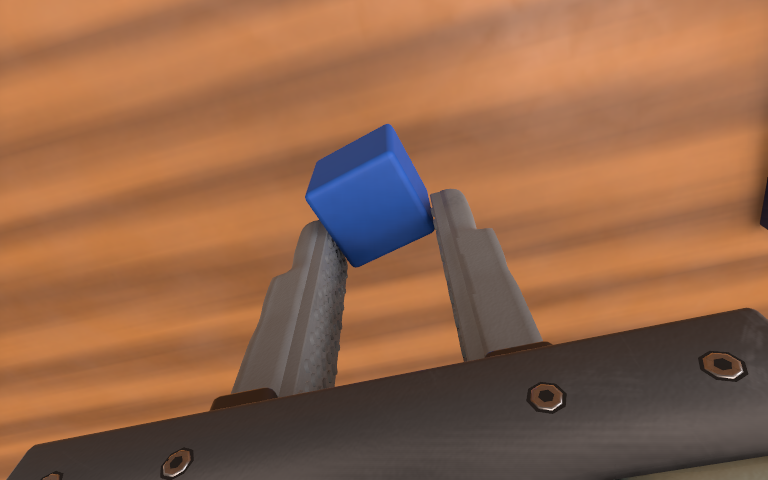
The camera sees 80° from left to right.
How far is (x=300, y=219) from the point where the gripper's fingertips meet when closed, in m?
0.119

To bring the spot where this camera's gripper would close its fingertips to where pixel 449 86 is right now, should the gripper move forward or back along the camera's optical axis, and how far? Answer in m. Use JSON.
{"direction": "forward", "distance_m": 0.071}

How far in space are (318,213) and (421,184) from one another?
39 millimetres

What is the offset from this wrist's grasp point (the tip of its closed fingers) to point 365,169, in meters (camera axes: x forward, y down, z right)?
(-0.024, -0.017, -0.006)

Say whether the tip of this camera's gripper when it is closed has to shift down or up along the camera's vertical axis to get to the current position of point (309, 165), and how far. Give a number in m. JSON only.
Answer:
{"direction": "up", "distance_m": 0.037}

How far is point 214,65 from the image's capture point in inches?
8.59

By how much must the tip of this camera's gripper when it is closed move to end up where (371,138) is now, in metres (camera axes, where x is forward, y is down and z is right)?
(-0.007, -0.029, -0.005)

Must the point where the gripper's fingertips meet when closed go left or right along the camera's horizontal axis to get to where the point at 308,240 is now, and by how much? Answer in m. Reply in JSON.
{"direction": "left", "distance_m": 0.024}

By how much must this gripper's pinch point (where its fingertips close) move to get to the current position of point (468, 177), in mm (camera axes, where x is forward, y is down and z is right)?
(95, -31, 45)

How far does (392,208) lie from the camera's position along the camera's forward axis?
135 millimetres

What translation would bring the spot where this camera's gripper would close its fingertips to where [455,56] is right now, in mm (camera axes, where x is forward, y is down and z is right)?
(64, -84, 33)

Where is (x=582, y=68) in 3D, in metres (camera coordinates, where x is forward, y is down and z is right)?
(0.220, -0.083, 0.096)

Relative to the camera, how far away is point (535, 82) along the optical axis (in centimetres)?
22.3

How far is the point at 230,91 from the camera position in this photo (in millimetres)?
224

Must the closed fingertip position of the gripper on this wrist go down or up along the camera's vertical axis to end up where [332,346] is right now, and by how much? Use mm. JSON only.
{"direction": "down", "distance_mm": 30}

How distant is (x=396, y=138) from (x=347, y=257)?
0.136ft

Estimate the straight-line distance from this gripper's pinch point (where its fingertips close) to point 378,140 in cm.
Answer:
3.1

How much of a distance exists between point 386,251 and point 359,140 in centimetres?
3.8

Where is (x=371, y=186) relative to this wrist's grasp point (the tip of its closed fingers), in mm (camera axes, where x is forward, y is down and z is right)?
(-21, -12, -5)

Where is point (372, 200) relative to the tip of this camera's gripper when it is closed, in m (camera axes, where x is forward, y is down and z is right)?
(-0.019, -0.009, -0.004)
